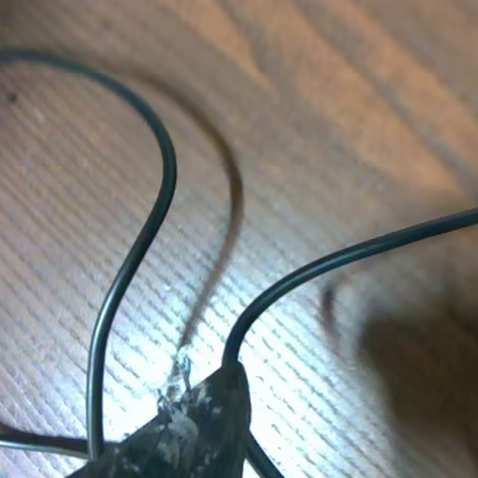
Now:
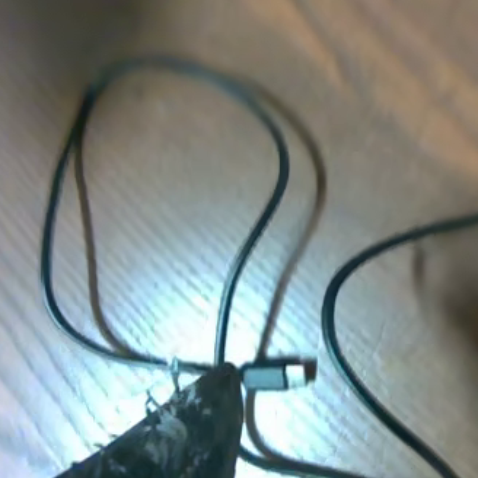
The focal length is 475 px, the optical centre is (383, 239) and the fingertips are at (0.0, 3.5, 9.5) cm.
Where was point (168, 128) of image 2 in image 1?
[49, 142]
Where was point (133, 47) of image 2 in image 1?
[5, 38]
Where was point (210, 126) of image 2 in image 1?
[99, 136]
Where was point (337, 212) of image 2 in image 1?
[254, 237]
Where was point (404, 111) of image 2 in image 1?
[338, 110]
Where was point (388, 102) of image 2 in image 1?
[318, 100]
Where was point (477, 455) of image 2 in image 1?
out of view
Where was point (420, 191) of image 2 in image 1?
[358, 207]
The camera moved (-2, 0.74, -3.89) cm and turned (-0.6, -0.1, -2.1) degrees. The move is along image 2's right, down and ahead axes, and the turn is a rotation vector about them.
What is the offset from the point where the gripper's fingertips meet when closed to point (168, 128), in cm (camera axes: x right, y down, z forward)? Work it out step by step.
Same point in image 1: (49, 142)
Lens distortion: small
With the camera's turn undone = (49, 142) rotated by (0.6, 0.1, 2.1) degrees = (53, 125)
Disparity in x = 53 - 168 = -115 px
Pixels from centre = 53 - 383 = -330 px
Depth = (focal length * move right - pixels from centre * move ahead) / disparity = (475 * (-2) - (-330) * (-3.89)) / (-115) = (-950 - 1283.7) / (-115) = -2233.7 / (-115) = 19.4 cm
Right of the camera = (x - centre x) * depth / focal length = (168 - 383) * 19.4 / 475 = -8.8 cm
Down from the camera = (y - centre y) * depth / focal length = (128 - 239) * 19.4 / 475 = -4.5 cm
From the fingertips = (right, down, depth) - fingertips = (-8.8, -4.5, 19.4) - (0.0, 3.5, 9.5) = (-8.8, -8.0, 9.9) cm
Between the fingers? no
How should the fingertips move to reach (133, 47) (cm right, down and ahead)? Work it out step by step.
Same point in image 1: (5, 38)
Lens distortion: small
With the camera's turn undone = (5, 38) rotated by (0.6, 0.1, 2.1) degrees = (12, 19)
Disparity in x = 12 - 133 = -121 px
Pixels from centre = 12 - 383 = -371 px
Depth = (focal length * move right - pixels from centre * move ahead) / disparity = (475 * (-2) - (-371) * (-3.89)) / (-121) = (-950 - 1443.19) / (-121) = -2393.19 / (-121) = 19.8 cm
Right of the camera = (x - centre x) * depth / focal length = (133 - 383) * 19.8 / 475 = -10.4 cm
Down from the camera = (y - centre y) * depth / focal length = (47 - 239) * 19.8 / 475 = -8.0 cm
From the fingertips = (right, down, depth) - fingertips = (-10.4, -8.0, 19.8) - (0.0, 3.5, 9.5) = (-10.4, -11.5, 10.3) cm
Between the fingers? no
